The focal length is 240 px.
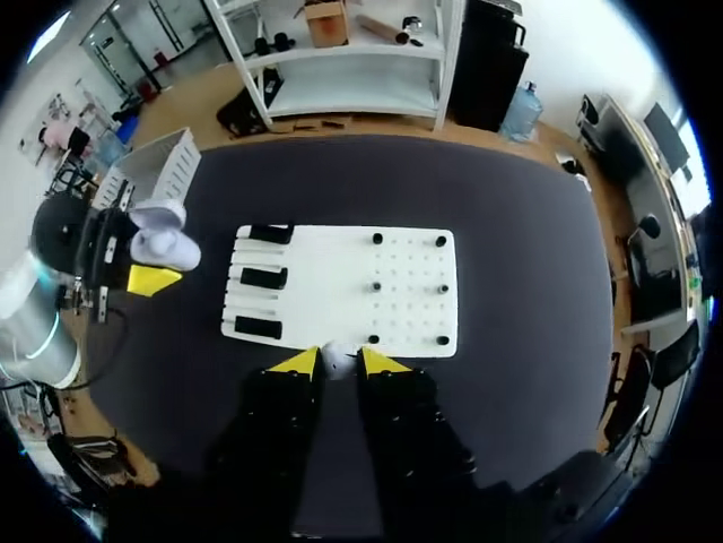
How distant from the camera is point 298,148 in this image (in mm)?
366

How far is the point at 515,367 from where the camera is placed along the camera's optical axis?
0.769 ft

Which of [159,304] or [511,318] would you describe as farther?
[159,304]

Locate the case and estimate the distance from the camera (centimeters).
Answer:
(165, 242), 11.2 centimeters

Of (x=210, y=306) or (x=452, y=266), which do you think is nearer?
(x=452, y=266)

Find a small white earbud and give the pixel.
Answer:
[334, 360]

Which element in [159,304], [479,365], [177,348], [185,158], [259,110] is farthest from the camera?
[259,110]

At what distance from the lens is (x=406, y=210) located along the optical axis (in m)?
0.311

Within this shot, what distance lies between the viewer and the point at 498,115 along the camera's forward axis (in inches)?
43.68

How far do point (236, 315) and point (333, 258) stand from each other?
14.8 cm

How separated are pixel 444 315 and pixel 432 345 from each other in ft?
0.127

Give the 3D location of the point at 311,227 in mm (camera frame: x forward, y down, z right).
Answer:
(310, -47, -48)

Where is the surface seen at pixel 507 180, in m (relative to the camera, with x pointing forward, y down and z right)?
(0.314, -0.138, 0.265)

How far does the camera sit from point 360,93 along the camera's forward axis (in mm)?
1239

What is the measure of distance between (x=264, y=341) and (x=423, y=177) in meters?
0.314

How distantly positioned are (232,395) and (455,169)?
18.24 inches

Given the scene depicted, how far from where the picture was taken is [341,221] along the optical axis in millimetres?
315

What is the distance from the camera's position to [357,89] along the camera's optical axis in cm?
125.3

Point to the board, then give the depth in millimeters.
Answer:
(407,283), 277 millimeters

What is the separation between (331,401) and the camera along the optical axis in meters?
0.250
